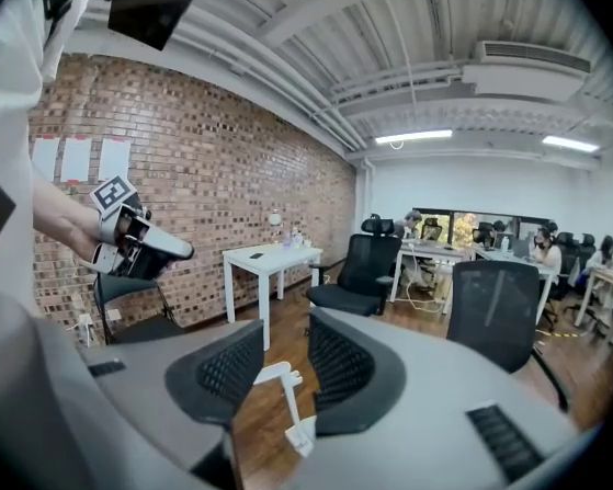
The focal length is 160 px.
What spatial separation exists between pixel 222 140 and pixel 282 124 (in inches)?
37.53

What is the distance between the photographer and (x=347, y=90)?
5.147 feet

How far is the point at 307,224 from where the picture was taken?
2536 millimetres

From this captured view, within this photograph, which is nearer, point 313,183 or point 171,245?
point 171,245

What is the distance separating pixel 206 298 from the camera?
1385 millimetres

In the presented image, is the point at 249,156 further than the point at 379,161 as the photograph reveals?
No

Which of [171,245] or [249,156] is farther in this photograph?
[249,156]

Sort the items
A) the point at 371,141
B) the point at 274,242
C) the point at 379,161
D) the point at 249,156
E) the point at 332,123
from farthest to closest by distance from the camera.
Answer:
the point at 379,161 → the point at 371,141 → the point at 332,123 → the point at 274,242 → the point at 249,156

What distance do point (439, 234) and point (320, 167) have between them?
2.593 m

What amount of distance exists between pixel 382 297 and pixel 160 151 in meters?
1.965

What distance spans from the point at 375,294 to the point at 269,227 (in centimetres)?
132.1

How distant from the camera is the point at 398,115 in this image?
2339mm

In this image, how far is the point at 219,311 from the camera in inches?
59.91

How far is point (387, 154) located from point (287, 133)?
7.298 feet

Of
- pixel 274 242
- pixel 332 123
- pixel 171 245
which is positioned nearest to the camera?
pixel 171 245

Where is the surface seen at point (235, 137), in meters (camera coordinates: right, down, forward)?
(-0.690, -1.062, 1.340)

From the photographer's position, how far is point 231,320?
154.6cm

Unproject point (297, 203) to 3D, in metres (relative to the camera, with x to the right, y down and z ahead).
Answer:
(-0.119, -0.586, 2.272)

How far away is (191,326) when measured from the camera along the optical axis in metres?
1.274

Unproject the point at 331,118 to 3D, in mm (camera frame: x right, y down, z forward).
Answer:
(427, -1883, 2092)

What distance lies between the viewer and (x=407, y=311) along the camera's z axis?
1.864 m

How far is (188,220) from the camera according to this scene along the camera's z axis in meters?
1.152

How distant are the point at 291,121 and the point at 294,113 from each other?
17.3 cm
